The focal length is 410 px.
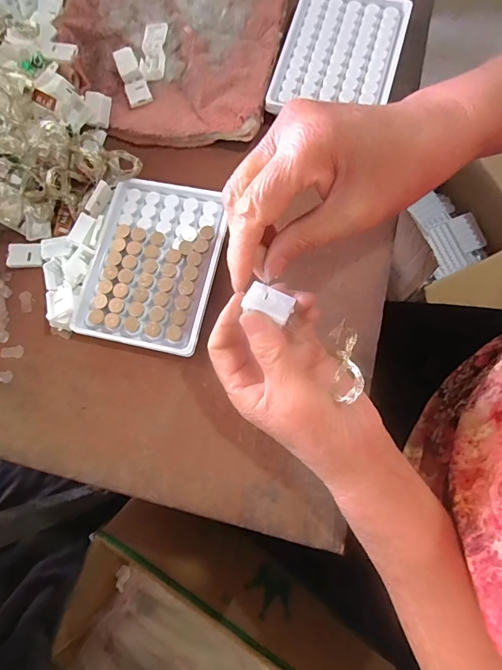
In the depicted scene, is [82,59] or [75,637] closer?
[82,59]

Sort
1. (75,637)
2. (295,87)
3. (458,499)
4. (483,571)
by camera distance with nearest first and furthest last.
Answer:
(483,571) < (458,499) < (295,87) < (75,637)

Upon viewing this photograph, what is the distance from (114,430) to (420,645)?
9.00 inches

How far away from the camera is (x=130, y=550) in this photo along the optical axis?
48.3 cm

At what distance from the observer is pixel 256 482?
27.2 centimetres

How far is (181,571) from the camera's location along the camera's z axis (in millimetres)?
485

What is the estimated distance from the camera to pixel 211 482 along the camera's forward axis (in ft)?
0.905

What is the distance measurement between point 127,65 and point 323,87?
6.60 inches

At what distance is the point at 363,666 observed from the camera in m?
0.474

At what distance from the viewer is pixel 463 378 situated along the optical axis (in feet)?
1.325

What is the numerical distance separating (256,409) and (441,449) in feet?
0.669

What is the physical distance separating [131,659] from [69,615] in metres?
0.159

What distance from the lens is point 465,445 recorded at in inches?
11.12

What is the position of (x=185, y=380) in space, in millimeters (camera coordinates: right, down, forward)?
(-47, 33, 292)

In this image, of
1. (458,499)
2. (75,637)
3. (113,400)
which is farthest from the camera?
(75,637)

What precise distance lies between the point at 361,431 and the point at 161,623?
63.5 centimetres

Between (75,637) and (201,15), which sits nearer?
(201,15)

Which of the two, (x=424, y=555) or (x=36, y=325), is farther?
(x=36, y=325)

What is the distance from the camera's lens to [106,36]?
0.362 m

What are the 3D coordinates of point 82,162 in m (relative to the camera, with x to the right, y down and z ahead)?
(-0.129, -0.132, 0.305)

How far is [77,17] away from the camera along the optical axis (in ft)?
1.164

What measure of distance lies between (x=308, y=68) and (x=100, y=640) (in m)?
0.818

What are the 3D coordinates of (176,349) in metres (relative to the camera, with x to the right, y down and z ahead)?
(-0.053, 0.010, 0.288)
